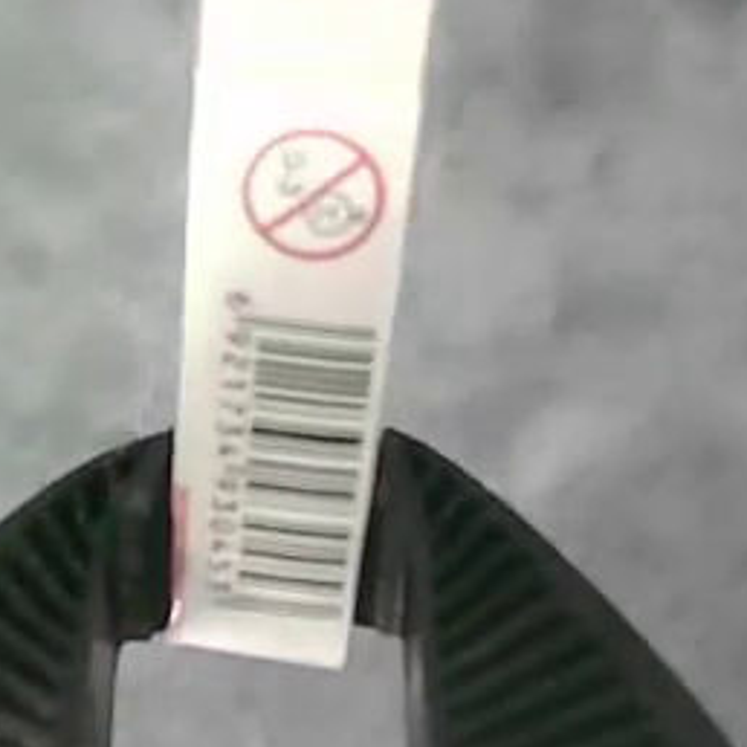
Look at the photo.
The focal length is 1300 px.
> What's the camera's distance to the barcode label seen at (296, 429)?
approximately 112 mm
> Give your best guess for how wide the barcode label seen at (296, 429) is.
approximately 12 mm
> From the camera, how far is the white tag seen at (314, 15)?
approximately 93 mm
